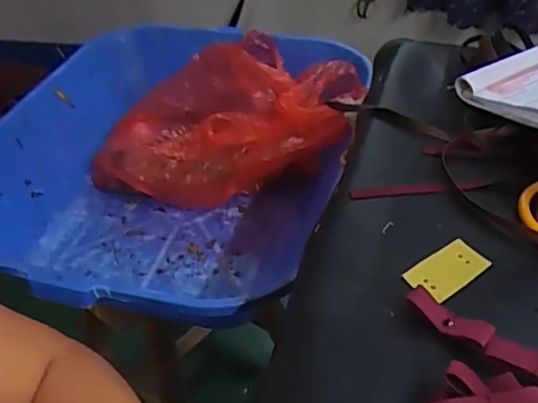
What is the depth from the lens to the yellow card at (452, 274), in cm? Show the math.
Opposite edges: (413, 288), (471, 247)
Physical size across the line of sight ≈ 5.7 cm
Apparent size = √((471 − 413)² + (288 − 247)²) = 71 px
Focal length ≈ 560 px
Depth = focal length × physical size ÷ apparent size = 560 × 5.7 ÷ 71 = 45.0 cm
